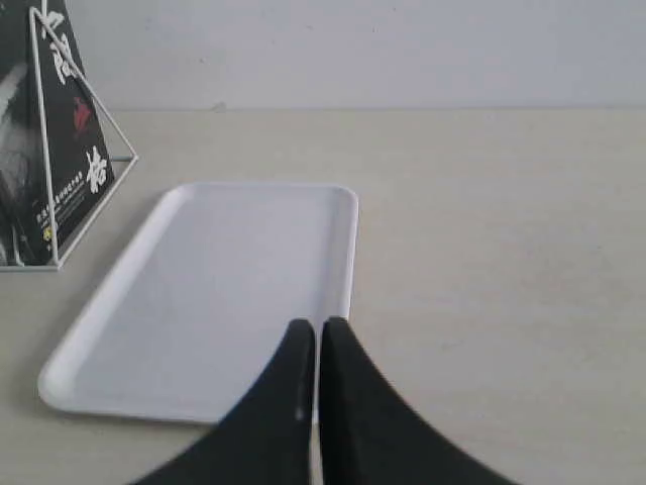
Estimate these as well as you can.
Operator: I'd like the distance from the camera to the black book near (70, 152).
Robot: 0.459 meters
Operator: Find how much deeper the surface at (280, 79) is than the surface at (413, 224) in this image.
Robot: 0.191 meters
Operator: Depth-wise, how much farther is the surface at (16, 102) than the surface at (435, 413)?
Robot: 0.087 meters
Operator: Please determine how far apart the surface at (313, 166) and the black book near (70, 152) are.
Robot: 0.242 meters
